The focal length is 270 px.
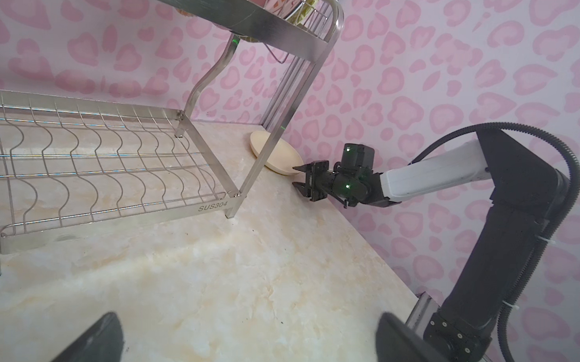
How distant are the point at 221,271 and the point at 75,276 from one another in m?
0.219

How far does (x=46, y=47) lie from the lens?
430 mm

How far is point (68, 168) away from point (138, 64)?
288 mm

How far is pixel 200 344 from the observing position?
357 mm

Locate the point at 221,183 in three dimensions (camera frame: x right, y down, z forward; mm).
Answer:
(-171, 5, 625)

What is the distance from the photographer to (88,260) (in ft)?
1.107

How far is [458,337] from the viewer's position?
451 mm

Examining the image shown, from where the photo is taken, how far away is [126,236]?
39.5 centimetres

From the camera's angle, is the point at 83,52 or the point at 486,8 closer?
the point at 83,52

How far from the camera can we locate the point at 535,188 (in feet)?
1.339

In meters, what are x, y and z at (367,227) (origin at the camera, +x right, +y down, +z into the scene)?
(0.234, 0.136, 0.891)

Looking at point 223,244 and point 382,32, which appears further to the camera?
point 382,32

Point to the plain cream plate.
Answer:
(284,159)

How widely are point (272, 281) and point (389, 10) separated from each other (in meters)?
0.757

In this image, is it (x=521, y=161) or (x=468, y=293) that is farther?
(x=468, y=293)

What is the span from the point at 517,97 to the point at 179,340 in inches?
32.41

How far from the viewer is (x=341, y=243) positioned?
2.429ft

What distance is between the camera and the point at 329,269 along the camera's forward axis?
63.2 centimetres
